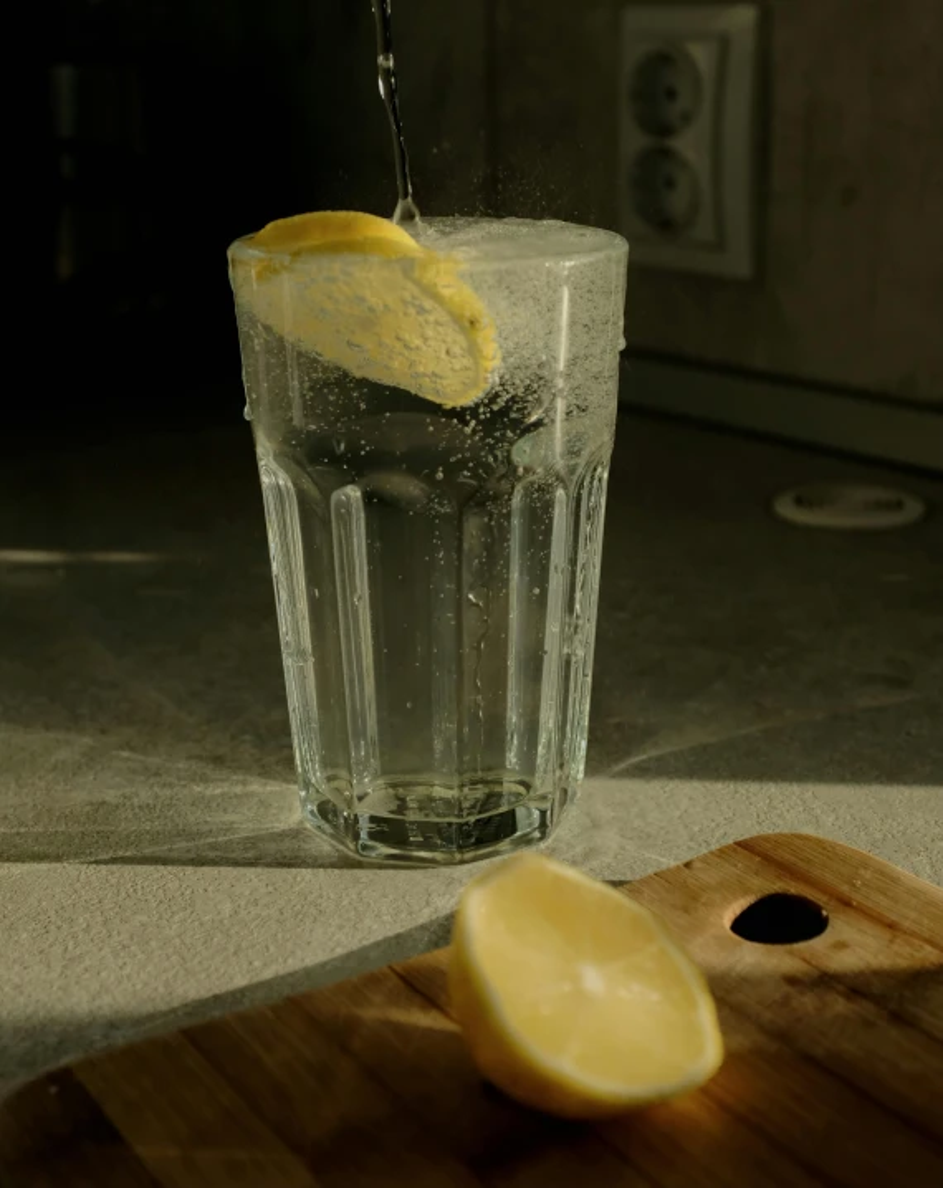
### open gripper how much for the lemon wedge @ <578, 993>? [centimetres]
That'd be about 5.7 centimetres.

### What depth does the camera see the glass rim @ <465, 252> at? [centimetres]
53.1 centimetres from the camera.

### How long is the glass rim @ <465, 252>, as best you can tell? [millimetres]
I'd put the glass rim @ <465, 252> at 90 millimetres.

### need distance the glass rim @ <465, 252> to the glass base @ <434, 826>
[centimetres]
Around 13.9 centimetres.

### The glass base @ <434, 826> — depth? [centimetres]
Approximately 58.0 centimetres.

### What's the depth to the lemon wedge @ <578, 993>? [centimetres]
Depth: 46.4 centimetres.

